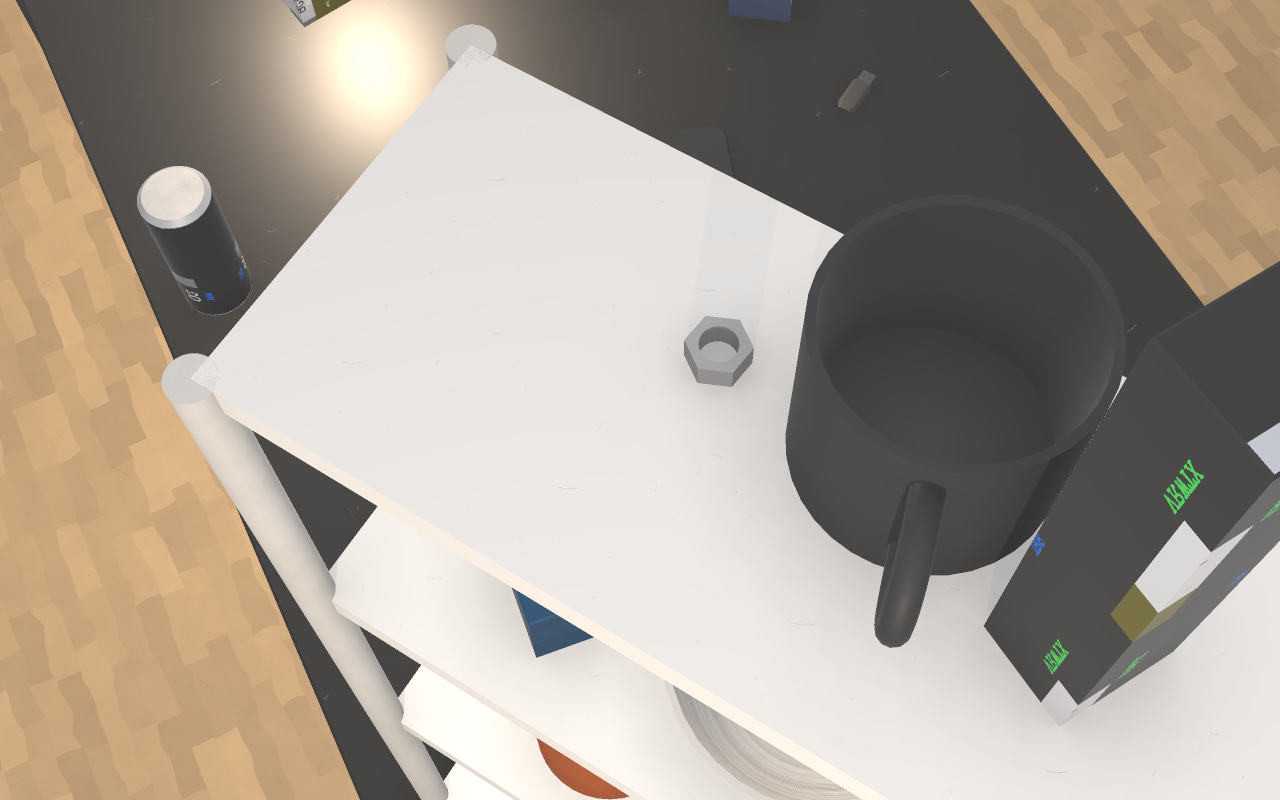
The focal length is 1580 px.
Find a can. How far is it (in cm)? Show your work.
Position in the image: (195, 239)
Edges: (164, 257), (227, 223)
Size in pixels = sqrt((227 - 164)^2 + (257 - 223)^2) = 72 px
Real size: about 5.1 cm
Distance = focal length * real size / size in pixels = 1580 * 5.1 / 72 = 111.9 cm
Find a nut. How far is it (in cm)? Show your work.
Position in the image: (719, 333)
Edges: (684, 347), (752, 355)
Size in pixels = sqrt((752 - 684)^2 + (355 - 347)^2) = 68 px
Real size: about 2.1 cm
Distance = focal length * real size / size in pixels = 1580 * 2.1 / 68 = 48.8 cm
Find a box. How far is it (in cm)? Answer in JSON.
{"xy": [1155, 507], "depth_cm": 34.0}
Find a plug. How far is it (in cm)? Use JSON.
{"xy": [856, 92], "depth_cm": 131.7}
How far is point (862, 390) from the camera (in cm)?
50.0
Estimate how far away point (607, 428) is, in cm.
50.0
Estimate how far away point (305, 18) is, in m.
1.356
